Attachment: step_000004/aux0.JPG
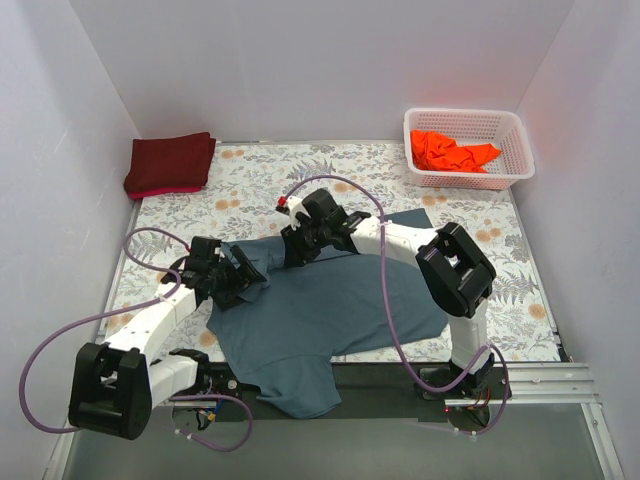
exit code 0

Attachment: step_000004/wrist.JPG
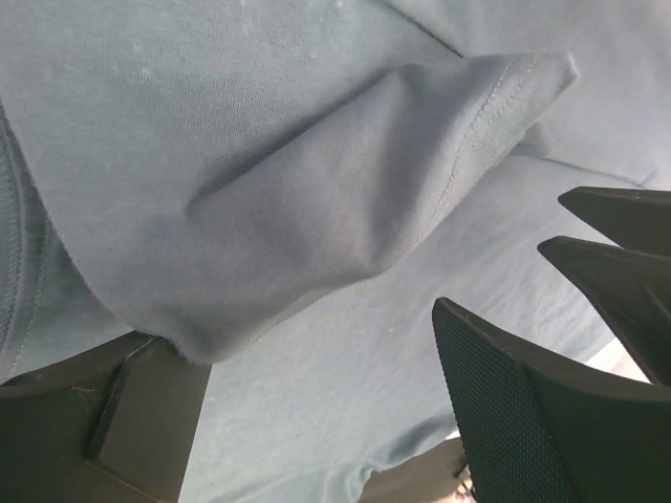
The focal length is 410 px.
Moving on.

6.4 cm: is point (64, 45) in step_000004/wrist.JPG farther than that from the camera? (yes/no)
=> Yes.
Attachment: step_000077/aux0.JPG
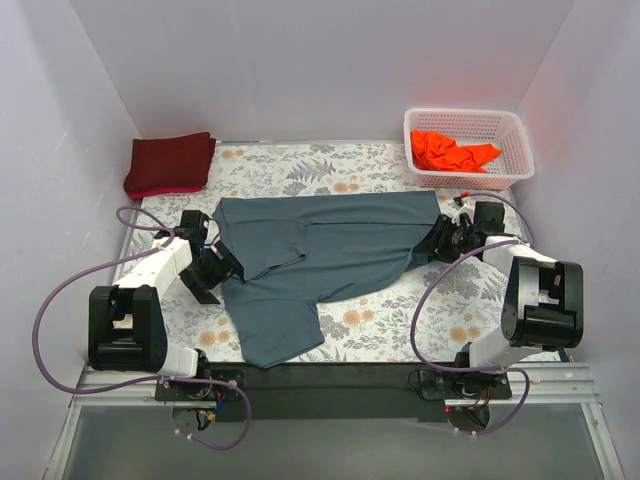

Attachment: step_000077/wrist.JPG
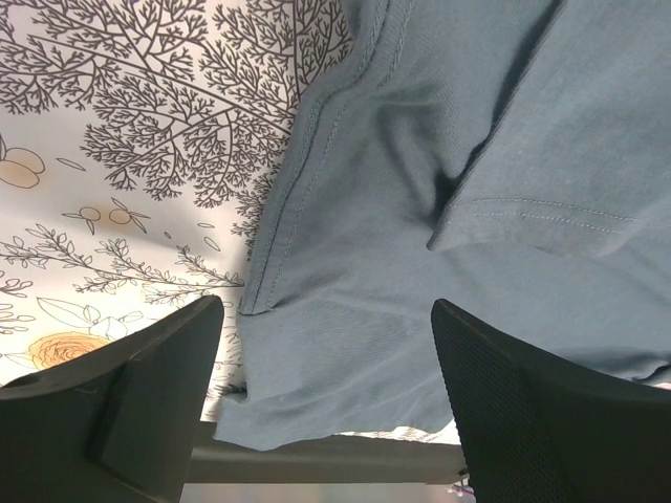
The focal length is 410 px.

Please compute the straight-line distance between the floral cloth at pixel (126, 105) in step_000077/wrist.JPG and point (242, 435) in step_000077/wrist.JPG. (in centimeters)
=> Approximately 23.0 cm.
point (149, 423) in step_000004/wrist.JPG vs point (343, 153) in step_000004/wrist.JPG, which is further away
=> Point (343, 153) in step_000004/wrist.JPG, I'd say.
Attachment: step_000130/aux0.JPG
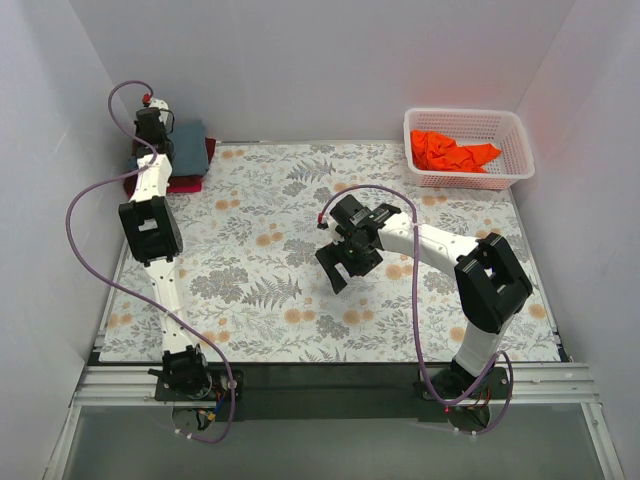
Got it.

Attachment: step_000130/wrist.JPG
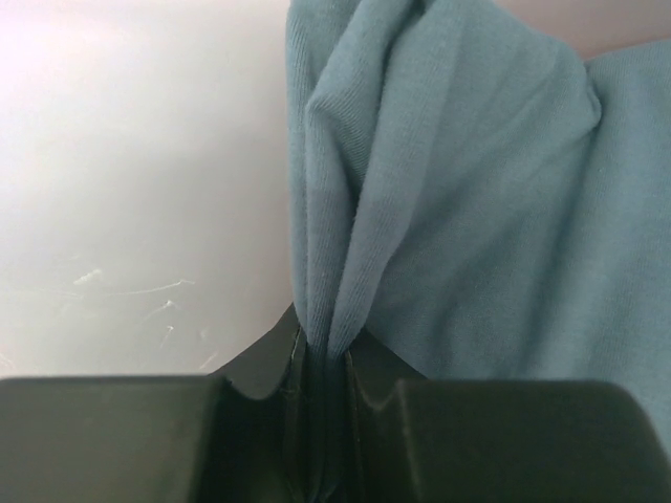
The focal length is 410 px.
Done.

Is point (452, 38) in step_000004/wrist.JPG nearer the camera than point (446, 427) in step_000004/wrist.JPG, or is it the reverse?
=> Closer: point (452, 38) in step_000004/wrist.JPG
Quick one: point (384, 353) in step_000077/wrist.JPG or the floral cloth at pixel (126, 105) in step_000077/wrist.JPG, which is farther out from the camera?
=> Point (384, 353) in step_000077/wrist.JPG.
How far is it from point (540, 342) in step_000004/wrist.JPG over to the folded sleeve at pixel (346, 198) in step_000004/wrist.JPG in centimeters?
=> roughly 37.6 cm
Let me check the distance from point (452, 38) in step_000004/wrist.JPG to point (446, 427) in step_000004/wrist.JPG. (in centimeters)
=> Around 33.3 cm, point to point.
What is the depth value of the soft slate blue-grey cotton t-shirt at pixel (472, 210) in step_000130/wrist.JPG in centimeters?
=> 14.3 cm from the camera.
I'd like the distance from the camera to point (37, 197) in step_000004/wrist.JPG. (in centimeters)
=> About 11.6 cm from the camera.
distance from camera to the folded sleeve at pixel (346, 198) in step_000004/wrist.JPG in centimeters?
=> Depth: 13.1 cm.
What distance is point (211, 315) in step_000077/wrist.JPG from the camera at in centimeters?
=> Maybe 13.7 cm.
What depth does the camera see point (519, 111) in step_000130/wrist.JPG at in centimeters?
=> Looks like 14.1 cm.
